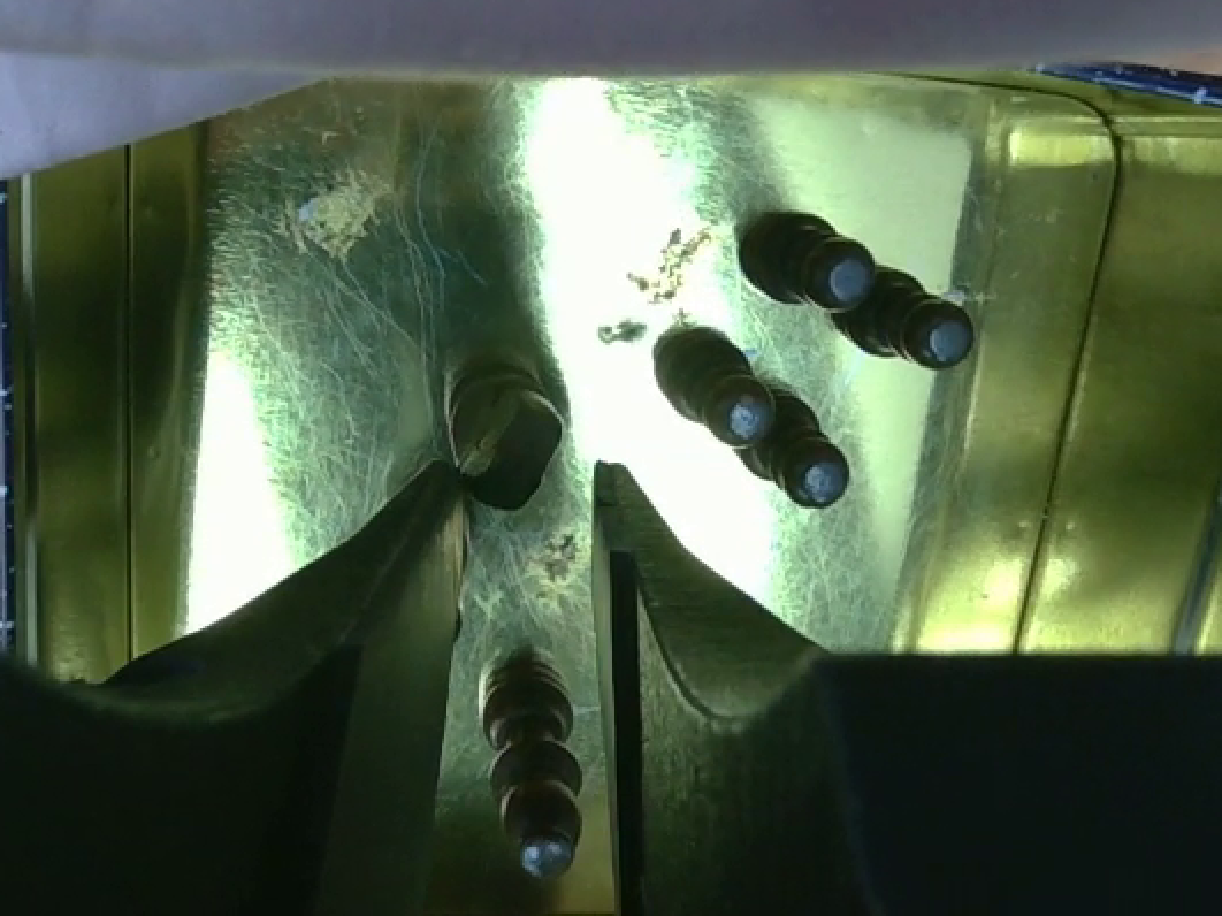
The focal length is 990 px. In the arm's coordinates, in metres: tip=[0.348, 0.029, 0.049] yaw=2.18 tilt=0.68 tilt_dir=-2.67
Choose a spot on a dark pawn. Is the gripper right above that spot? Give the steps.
Dark pawn: pixel (808, 268)
Going straight down, the gripper lands at: (526, 489)
Error right in the picture ≈ 0.042 m
Error up in the picture ≈ 0.033 m
Picture right, in the arm's axes = (cos(yaw), sin(yaw)) = (cos(2.18), sin(2.18)) = (-0.572, 0.820)
Picture up, in the arm's axes = (-sin(yaw), cos(yaw)) = (-0.820, -0.572)
Move = error right · picture right + error up · picture up = 0.042 · (-0.572, 0.820) + 0.033 · (-0.820, -0.572) = (-0.051, 0.016) m
Goal = tip + move = (0.348, 0.029) + (-0.051, 0.016) = (0.297, 0.045) m
Distance to move = √((-0.051)² + 0.016²) = 0.053 m
Lined up (within 0.02 m)? 0.053 ≥ 0.02, so no
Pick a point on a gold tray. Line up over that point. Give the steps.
Gold tray: pixel (268, 263)
Going straight down, the gripper lands at: (526, 489)
Error right in the picture ≈ -0.041 m
Error up in the picture ≈ 0.032 m
Picture right, in the arm's axes = (cos(yaw), sin(yaw)) = (cos(2.18), sin(2.18)) = (-0.572, 0.820)
Picture up, in the arm's axes = (-sin(yaw), cos(yaw)) = (-0.820, -0.572)
Move = error right · picture right + error up · picture up = -0.041 · (-0.572, 0.820) + 0.032 · (-0.820, -0.572) = (-0.003, -0.052) m
Goal = tip + move = (0.348, 0.029) + (-0.003, -0.052) = (0.345, -0.023) m
Distance to move = √((-0.003)² + (-0.052)²) = 0.052 m
Lined up before the move (within 0.02 m)? 0.052 ≥ 0.02, so no
